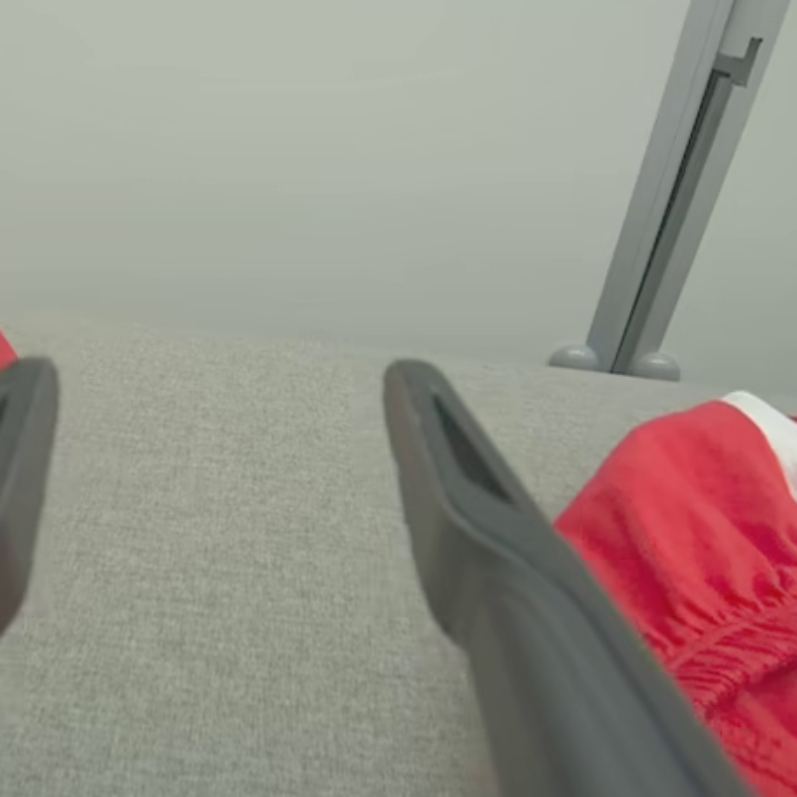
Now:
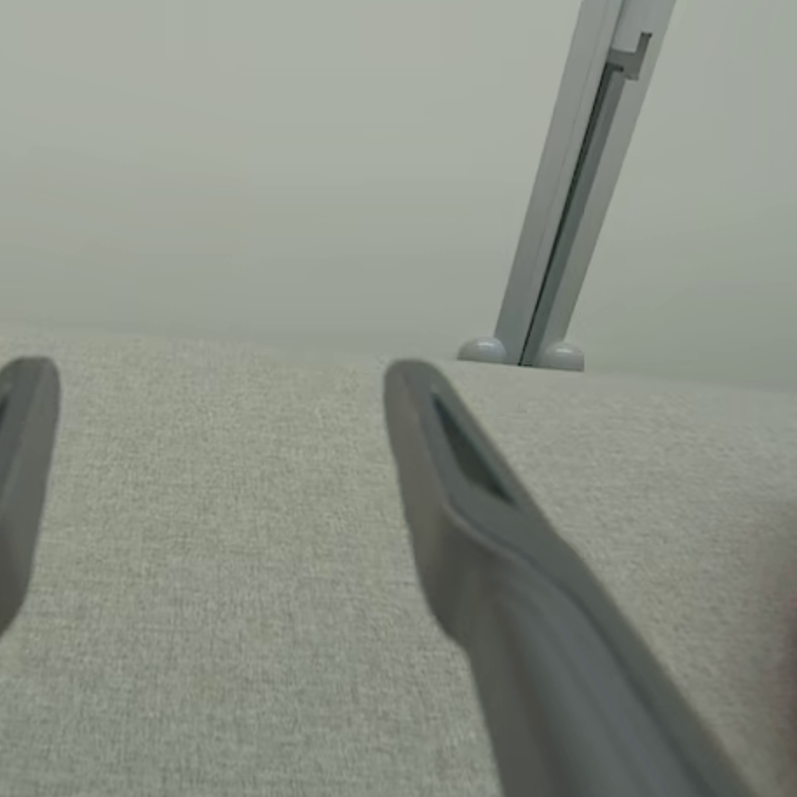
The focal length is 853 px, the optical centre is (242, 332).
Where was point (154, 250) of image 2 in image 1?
[244, 249]
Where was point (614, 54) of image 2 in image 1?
[722, 60]
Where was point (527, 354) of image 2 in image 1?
[620, 364]
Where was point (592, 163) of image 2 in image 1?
[693, 170]
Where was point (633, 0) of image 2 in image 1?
[743, 5]
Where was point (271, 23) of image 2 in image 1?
[370, 26]
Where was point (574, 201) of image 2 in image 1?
[673, 209]
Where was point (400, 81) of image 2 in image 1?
[498, 84]
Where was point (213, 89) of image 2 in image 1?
[309, 91]
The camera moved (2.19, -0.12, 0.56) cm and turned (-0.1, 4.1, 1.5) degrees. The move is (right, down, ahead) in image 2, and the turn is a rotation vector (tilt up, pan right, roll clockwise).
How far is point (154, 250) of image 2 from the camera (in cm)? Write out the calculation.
Same point in image 1: (244, 249)
Lens distortion: small
Corrected for the turn = (244, 249) rotated by (0.1, -4.1, -1.5) degrees = (181, 248)
Disparity in x = 181 - 154 = 27 px
Pixels from centre = 181 - 242 = -61 px
Depth = (focal length * move right - pixels from centre * move ahead) / disparity = (853 * 2.19 - (-61) * 0.56) / 27 = (1868.07 - (-34.16)) / 27 = 1902.23 / 27 = 70.5 cm
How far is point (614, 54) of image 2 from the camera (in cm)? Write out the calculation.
Same point in image 1: (722, 60)
Lens distortion: too large to triangulate
Depth by eye ~ 63.3 cm
